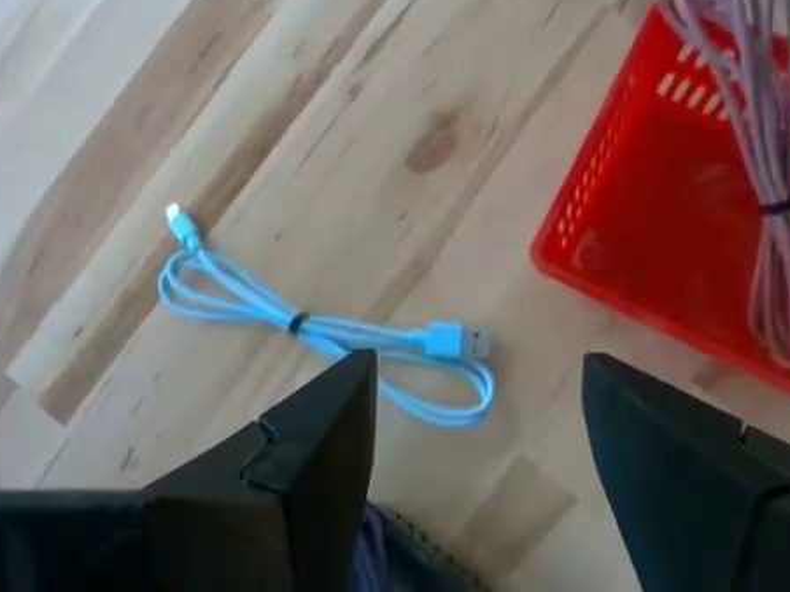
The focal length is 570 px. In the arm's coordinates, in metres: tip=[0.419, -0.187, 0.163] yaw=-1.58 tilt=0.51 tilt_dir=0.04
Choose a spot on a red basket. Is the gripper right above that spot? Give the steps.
Red basket: at (738, 261)
Where the gripper would land: (460, 378)
Gap right in the image ≈ 0.125 m
Gap up in the image ≈ 0.051 m
Image right, in the arm's axes = (cos(yaw), sin(yaw)) = (cos(-1.58), sin(-1.58)) = (-0.009, -1.000)
Image up, in the arm's axes = (-sin(yaw), cos(yaw)) = (1.000, -0.009)
Move = gap right * image right + gap up * image up = 0.125 * (-0.009, -1.000) + 0.051 * (1.000, -0.009) = (0.050, -0.125) m
New position = tip + move = (0.419, -0.187) + (0.050, -0.125) = (0.469, -0.312) m
Length of the move = sqrt(0.050^2 + (-0.125)^2) = 0.135 m
Lined up (within 0.02 m)? 0.135 >= 0.02, so no
